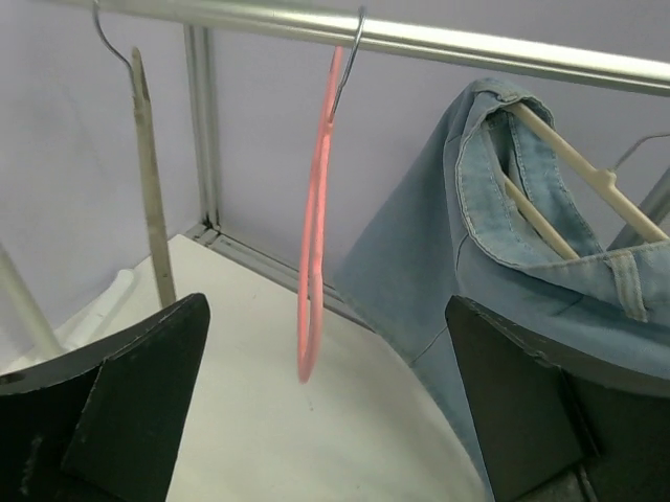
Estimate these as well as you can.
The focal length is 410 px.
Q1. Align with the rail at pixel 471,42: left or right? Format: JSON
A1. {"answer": "right"}

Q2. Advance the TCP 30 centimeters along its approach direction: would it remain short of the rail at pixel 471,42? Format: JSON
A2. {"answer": false}

